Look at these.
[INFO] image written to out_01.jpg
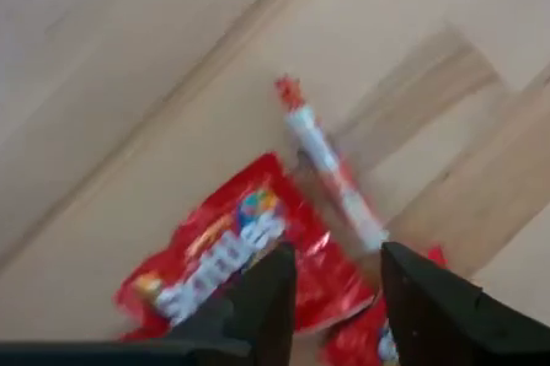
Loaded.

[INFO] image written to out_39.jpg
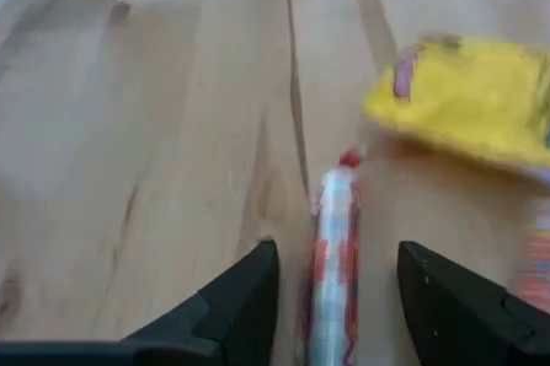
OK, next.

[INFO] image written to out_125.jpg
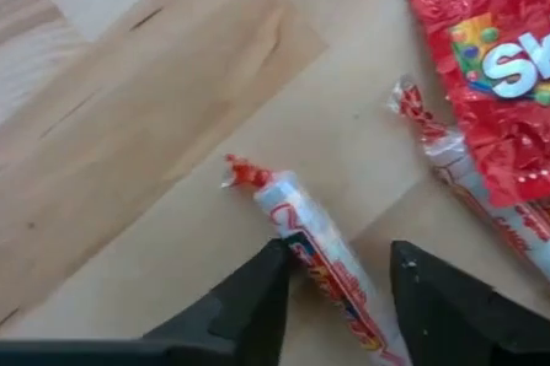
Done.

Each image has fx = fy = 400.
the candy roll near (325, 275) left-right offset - 0.005 m to the left
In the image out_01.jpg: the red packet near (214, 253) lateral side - Left
